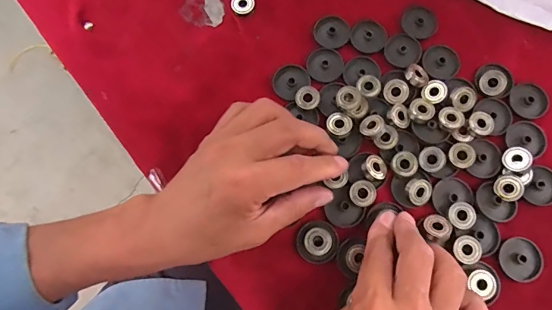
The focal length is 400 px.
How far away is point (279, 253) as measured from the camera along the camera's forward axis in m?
0.320

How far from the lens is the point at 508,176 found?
31.0 cm

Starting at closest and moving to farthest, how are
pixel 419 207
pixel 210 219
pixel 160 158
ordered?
1. pixel 210 219
2. pixel 419 207
3. pixel 160 158

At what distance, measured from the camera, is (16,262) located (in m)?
0.284

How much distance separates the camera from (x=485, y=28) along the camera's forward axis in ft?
1.142

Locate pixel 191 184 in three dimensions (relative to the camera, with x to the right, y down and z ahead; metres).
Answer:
(-0.056, 0.020, 0.271)

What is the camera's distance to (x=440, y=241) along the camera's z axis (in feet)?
0.990

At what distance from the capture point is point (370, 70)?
1.150 ft

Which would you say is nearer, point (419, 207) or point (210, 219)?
point (210, 219)

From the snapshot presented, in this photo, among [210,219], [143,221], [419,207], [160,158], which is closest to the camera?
[210,219]

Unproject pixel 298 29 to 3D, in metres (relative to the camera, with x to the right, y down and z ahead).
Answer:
(0.021, -0.119, 0.371)

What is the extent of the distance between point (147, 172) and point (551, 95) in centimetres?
36.1

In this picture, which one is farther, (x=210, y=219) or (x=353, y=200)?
(x=353, y=200)

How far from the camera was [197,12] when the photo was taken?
15.11 inches

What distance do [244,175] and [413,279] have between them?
0.127 meters

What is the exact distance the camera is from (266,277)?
1.034 feet

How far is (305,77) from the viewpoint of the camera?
1.156 feet

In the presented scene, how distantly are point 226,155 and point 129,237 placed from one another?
89mm

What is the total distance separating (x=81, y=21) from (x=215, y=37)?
12.6 cm

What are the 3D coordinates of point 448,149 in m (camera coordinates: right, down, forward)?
(0.145, -0.005, 0.322)

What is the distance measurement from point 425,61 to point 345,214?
0.158 meters

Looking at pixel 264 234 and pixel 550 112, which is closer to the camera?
pixel 264 234

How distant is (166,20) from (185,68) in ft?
0.187
